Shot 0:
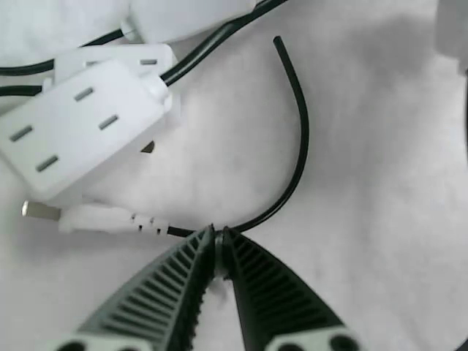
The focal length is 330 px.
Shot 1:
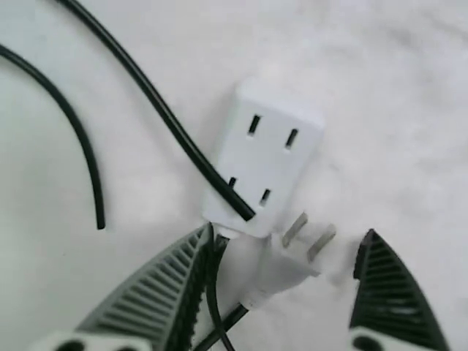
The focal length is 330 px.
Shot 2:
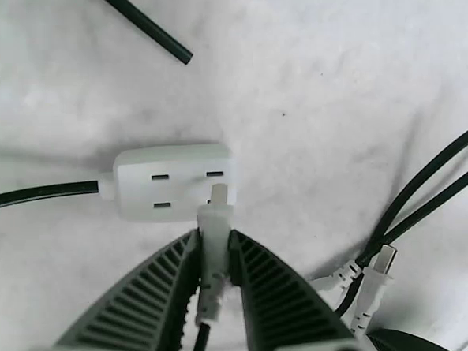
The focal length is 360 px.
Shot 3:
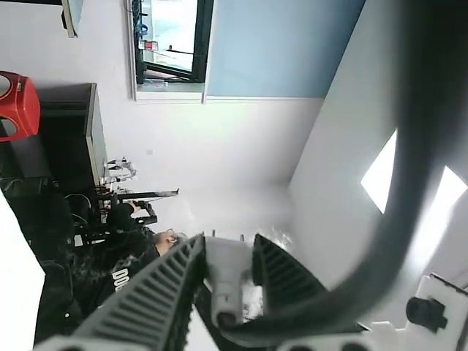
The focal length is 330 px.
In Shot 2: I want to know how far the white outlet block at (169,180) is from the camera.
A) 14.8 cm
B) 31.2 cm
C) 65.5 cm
A

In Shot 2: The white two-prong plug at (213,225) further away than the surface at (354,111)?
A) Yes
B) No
B

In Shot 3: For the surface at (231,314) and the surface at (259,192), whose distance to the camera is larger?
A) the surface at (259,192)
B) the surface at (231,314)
A

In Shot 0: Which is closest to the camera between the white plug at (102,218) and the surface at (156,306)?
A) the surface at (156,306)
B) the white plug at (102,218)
A

